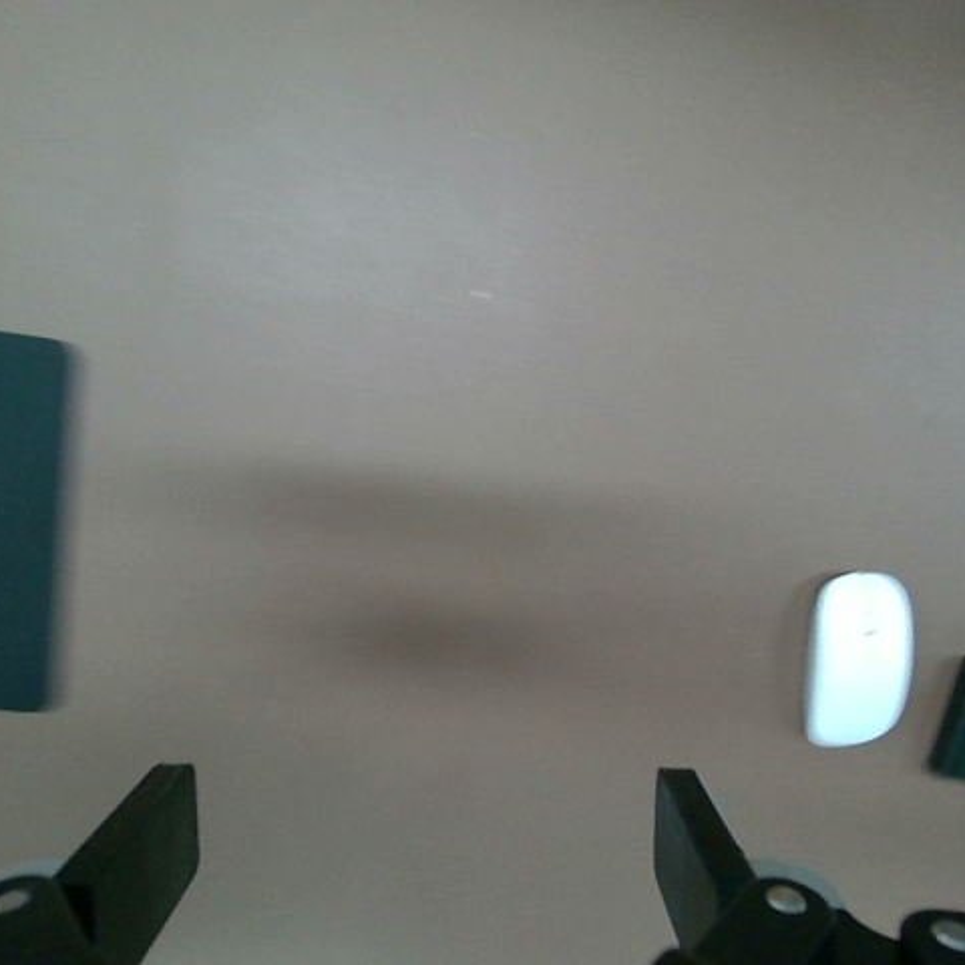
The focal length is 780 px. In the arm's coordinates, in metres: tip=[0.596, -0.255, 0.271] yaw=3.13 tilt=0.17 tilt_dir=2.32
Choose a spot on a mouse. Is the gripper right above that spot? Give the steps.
Mouse: pixel (861, 632)
Spot straight below the gripper: (399, 498)
Error right in the image ≈ 0.267 m
Error up in the image ≈ -0.087 m
Image right, in the arm's axes = (cos(yaw), sin(yaw)) = (cos(3.13), sin(3.13)) = (-1.000, 0.012)
Image up, in the arm's axes = (-sin(yaw), cos(yaw)) = (-0.012, -1.000)
Move = error right * image right + error up * image up = 0.267 * (-1.000, 0.012) + (-0.087) * (-0.012, -1.000) = (-0.266, 0.090) m
Target = tip + move = (0.596, -0.255) + (-0.266, 0.090) = (0.330, -0.165) m
Length of the move = sqrt((-0.266)^2 + 0.090^2) = 0.281 m
Lined up (within 0.02 m)? 0.281 >= 0.02, so no
